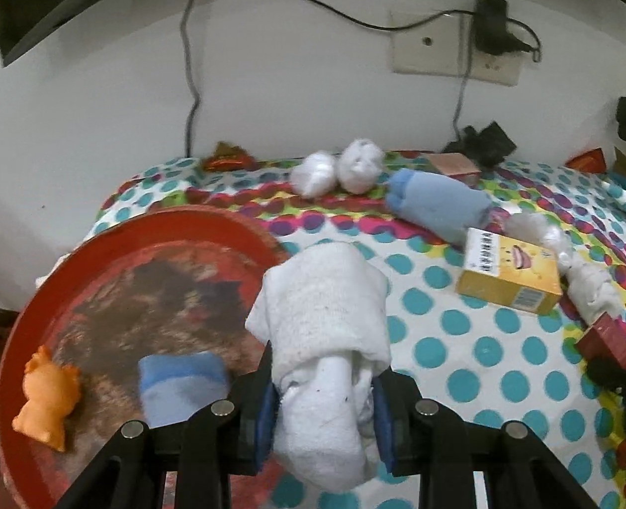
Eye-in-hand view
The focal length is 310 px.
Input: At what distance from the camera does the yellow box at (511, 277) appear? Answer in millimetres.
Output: 193 mm
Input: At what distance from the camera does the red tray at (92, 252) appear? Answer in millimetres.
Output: 284 mm
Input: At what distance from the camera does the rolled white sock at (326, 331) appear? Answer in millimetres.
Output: 90 mm
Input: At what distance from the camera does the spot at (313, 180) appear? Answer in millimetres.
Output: 314 mm
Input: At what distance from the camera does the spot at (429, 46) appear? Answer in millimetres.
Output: 279 mm
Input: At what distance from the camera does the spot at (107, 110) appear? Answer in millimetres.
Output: 357 mm
